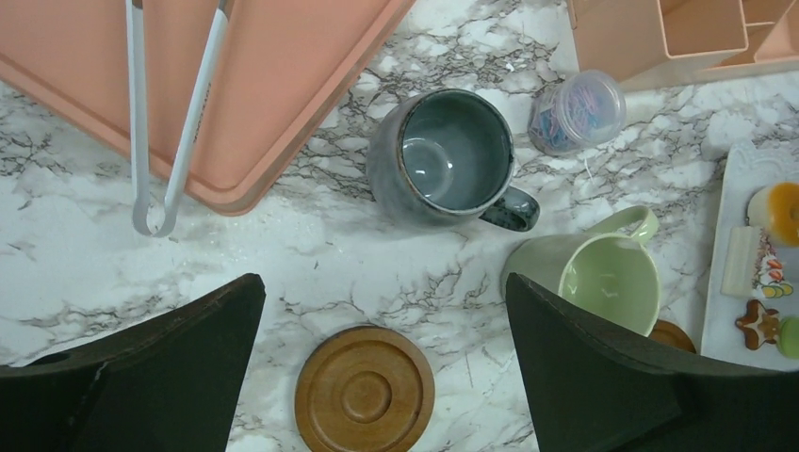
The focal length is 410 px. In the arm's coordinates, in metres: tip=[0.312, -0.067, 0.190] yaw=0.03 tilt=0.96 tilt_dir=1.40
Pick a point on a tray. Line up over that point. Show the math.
Tray: pixel (301, 47)
Spot straight below the gripper: (332, 268)
Gap right in the image ≈ -0.026 m
Gap up in the image ≈ 0.163 m
Image right, in the arm's axes = (cos(yaw), sin(yaw)) = (cos(0.03), sin(0.03)) = (1.000, 0.030)
Image up, in the arm's axes = (-sin(yaw), cos(yaw)) = (-0.030, 1.000)
Move = gap right · image right + gap up · image up = -0.026 · (1.000, 0.030) + 0.163 · (-0.030, 1.000) = (-0.031, 0.162) m
Target = tip + move = (0.312, -0.067) + (-0.031, 0.162) = (0.281, 0.095) m
Length of the move = √((-0.031)² + 0.162²) = 0.165 m
Already lined up (within 0.02 m)? 0.165 ≥ 0.02, so no
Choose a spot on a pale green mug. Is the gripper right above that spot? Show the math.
Pale green mug: pixel (592, 266)
Spot straight below the gripper: (332, 268)
Gap right in the image ≈ 0.213 m
Gap up in the image ≈ 0.000 m
Image right, in the arm's axes = (cos(yaw), sin(yaw)) = (cos(0.03), sin(0.03)) = (1.000, 0.030)
Image up, in the arm's axes = (-sin(yaw), cos(yaw)) = (-0.030, 1.000)
Move = gap right · image right + gap up · image up = 0.213 · (1.000, 0.030) + 0.000 · (-0.030, 1.000) = (0.213, 0.006) m
Target = tip + move = (0.312, -0.067) + (0.213, 0.006) = (0.525, -0.061) m
Length of the move = √(0.213² + 0.006²) = 0.213 m
Lined up (within 0.02 m)? 0.213 ≥ 0.02, so no
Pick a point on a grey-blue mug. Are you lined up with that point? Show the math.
Grey-blue mug: pixel (439, 155)
Spot straight below the gripper: (332, 268)
Gap right in the image ≈ 0.086 m
Gap up in the image ≈ 0.091 m
Image right, in the arm's axes = (cos(yaw), sin(yaw)) = (cos(0.03), sin(0.03)) = (1.000, 0.030)
Image up, in the arm's axes = (-sin(yaw), cos(yaw)) = (-0.030, 1.000)
Move = gap right · image right + gap up · image up = 0.086 · (1.000, 0.030) + 0.091 · (-0.030, 1.000) = (0.083, 0.094) m
Target = tip + move = (0.312, -0.067) + (0.083, 0.094) = (0.395, 0.027) m
Length of the move = √(0.083² + 0.094²) = 0.125 m
Lined up (within 0.02 m)? 0.125 ≥ 0.02, so no
